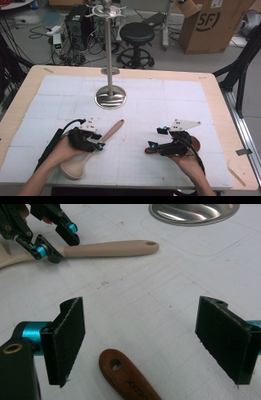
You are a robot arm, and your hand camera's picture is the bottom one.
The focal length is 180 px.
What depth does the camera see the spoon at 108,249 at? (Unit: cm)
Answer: 23.6 cm.
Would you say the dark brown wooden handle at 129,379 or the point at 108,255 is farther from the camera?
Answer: The point at 108,255.
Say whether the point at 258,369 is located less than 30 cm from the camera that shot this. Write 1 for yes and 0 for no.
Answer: 1
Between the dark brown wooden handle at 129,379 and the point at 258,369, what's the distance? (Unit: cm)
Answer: 9.7 cm.
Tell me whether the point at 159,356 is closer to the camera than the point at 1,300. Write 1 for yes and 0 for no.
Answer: 1
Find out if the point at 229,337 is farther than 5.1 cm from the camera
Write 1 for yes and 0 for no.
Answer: 1
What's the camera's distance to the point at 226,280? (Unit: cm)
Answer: 19.5 cm.
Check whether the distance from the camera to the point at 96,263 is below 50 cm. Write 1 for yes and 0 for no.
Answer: 1
